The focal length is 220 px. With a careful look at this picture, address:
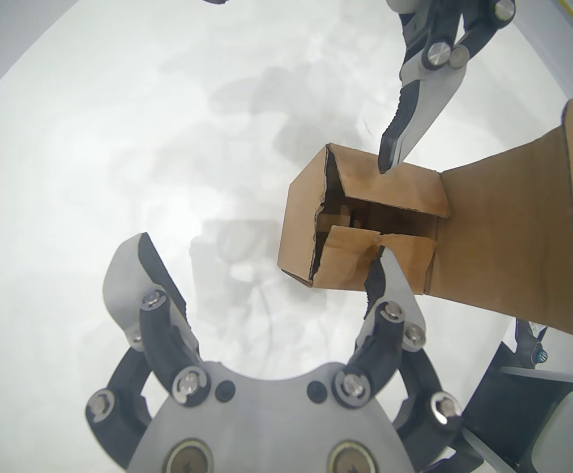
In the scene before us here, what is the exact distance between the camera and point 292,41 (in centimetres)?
20.1

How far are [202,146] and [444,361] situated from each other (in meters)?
0.340

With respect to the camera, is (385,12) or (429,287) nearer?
(429,287)

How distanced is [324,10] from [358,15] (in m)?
0.040

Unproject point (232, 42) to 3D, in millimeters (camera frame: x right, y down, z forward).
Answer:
(-39, -183, 190)

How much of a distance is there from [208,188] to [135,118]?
8.4cm

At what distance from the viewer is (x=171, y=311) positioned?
0.235ft

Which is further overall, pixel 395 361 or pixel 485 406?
pixel 485 406

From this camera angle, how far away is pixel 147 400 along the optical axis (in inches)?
6.81

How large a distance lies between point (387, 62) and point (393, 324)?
0.280m

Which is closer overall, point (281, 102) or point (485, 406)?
point (281, 102)

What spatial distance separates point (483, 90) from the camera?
0.809 feet

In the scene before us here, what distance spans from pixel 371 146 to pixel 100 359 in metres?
0.313

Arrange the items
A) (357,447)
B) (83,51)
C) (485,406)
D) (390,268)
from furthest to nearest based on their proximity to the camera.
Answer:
(485,406) → (83,51) → (390,268) → (357,447)

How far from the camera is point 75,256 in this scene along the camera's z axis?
164 mm

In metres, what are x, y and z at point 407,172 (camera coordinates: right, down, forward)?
(0.082, -0.041, 0.130)

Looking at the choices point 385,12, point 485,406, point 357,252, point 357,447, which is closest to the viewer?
point 357,447

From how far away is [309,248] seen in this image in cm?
12.9

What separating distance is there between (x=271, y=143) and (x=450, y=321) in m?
0.274

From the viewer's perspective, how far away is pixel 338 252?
12.1 cm

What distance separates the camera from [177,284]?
179mm

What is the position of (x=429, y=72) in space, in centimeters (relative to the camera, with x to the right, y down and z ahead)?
(6.1, -6.6, 7.9)

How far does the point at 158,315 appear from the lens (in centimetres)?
6.7
